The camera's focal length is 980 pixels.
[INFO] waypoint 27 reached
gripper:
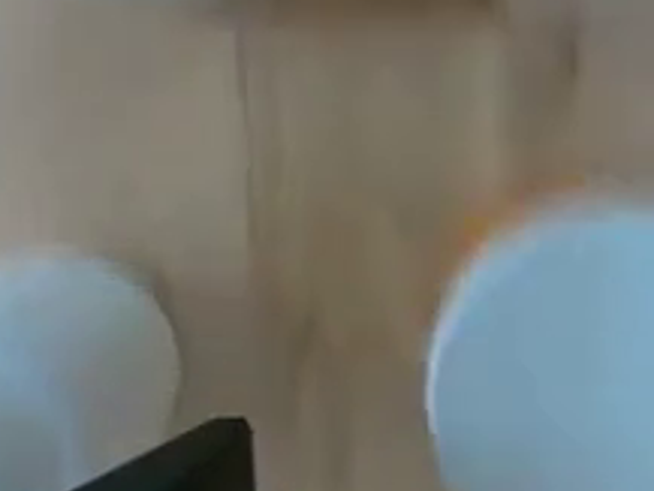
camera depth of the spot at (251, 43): 171 mm
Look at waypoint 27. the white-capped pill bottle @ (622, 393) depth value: 106 mm
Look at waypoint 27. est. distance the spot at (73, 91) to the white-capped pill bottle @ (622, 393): 110 mm
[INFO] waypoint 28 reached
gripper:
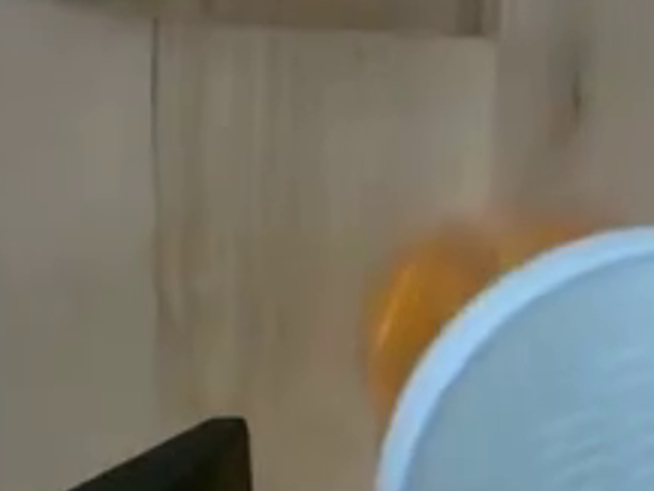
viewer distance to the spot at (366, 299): 133 mm
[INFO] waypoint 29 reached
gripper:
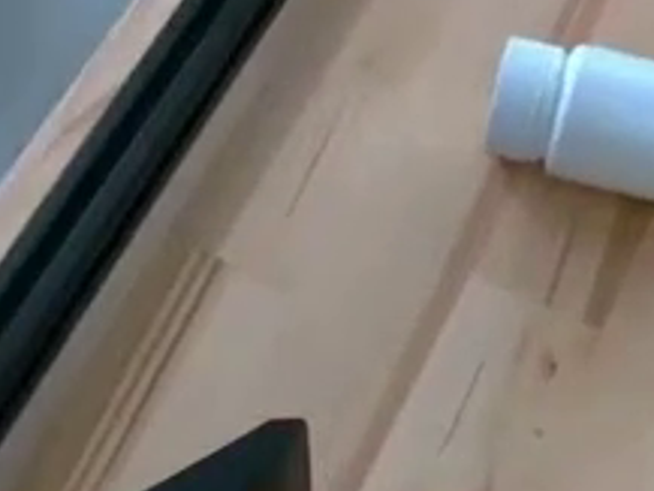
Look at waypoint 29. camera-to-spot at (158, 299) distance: 298 mm
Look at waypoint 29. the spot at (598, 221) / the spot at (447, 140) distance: 55 mm
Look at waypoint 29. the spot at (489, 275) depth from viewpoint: 293 mm
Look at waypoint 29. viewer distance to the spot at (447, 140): 313 mm
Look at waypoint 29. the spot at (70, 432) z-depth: 284 mm
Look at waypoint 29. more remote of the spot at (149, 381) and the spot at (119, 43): the spot at (119, 43)
